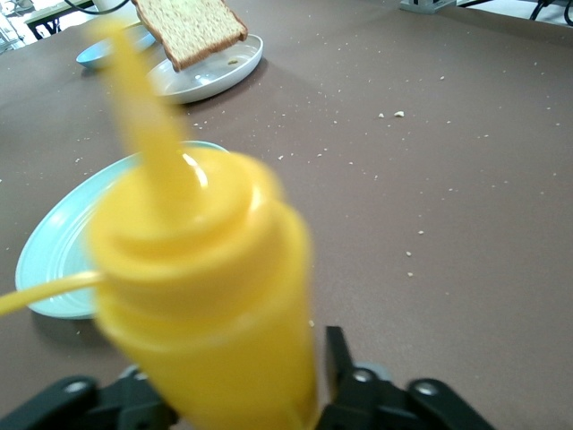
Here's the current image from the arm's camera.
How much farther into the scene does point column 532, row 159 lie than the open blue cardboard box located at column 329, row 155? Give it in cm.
can't see any open blue cardboard box
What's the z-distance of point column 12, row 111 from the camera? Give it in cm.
70.9 cm
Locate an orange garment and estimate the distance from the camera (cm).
orange garment not visible
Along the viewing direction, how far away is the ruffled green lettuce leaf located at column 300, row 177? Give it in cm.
not in this picture
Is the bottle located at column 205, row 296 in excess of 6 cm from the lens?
yes
